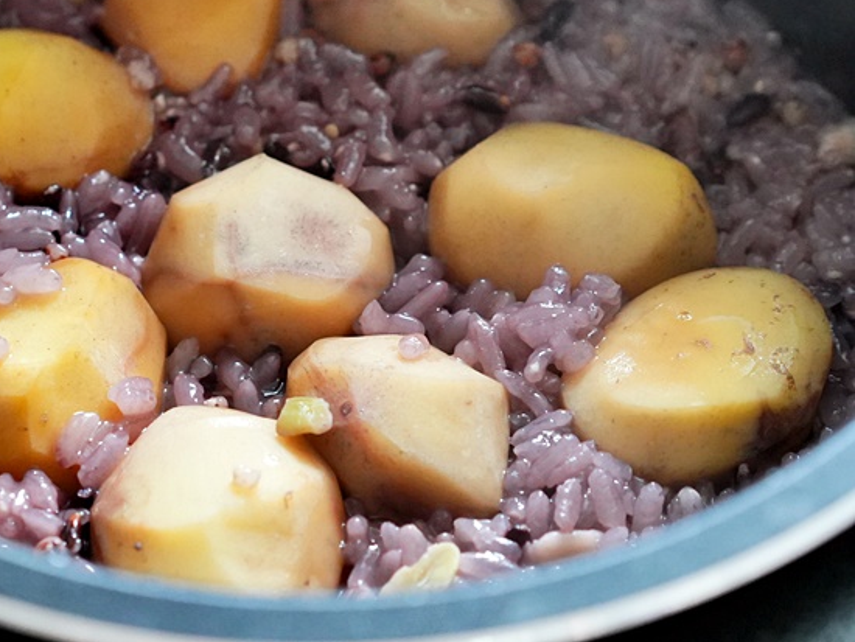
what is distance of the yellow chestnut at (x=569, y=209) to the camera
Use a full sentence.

The z-distance from the camera to the yellow chestnut at (x=569, y=209) is 25.5 centimetres.

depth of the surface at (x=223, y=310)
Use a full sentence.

From the lens, the surface at (x=223, y=310) is about 25.3 centimetres away.

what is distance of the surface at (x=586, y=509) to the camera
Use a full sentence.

The surface at (x=586, y=509) appears at a camera distance of 23.4 centimetres.

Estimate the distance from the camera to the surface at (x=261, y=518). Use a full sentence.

As far as I can tell, the surface at (x=261, y=518) is 22.1 centimetres from the camera.

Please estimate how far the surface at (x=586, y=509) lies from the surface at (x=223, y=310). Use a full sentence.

The distance from the surface at (x=586, y=509) to the surface at (x=223, y=310) is 4.9 centimetres.

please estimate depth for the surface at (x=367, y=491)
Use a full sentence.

The camera sees the surface at (x=367, y=491) at a depth of 23.8 centimetres.

